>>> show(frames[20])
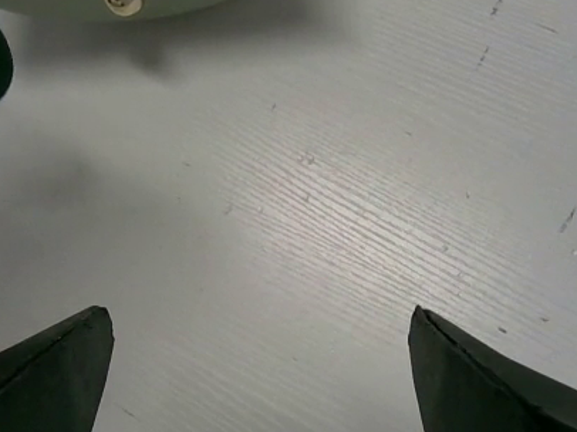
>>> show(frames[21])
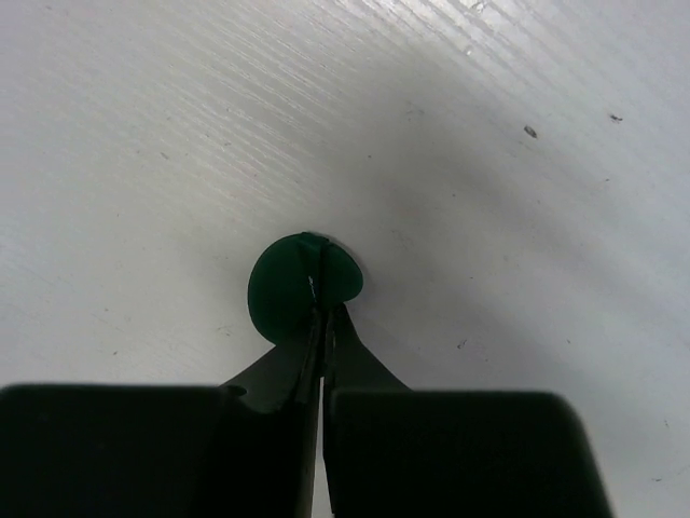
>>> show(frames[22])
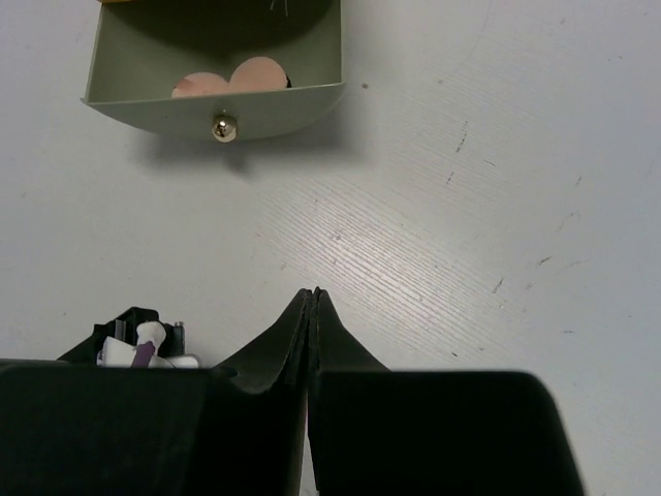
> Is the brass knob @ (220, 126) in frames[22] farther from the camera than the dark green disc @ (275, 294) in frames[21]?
Yes.
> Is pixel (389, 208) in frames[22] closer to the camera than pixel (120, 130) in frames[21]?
No.
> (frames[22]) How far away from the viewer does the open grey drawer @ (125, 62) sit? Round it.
36 centimeters.
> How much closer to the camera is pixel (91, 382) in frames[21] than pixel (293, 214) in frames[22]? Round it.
19 centimeters.
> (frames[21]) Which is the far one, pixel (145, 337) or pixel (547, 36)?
Pixel (145, 337).
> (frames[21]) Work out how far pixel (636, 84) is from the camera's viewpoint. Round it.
11 centimeters.
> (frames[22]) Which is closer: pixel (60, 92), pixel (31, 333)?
Pixel (31, 333).
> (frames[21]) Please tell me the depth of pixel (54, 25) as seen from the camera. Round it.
12 centimeters.
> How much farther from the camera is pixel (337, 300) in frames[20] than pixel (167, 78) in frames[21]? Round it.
18 centimeters.
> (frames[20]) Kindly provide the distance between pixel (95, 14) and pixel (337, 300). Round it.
22 centimeters.
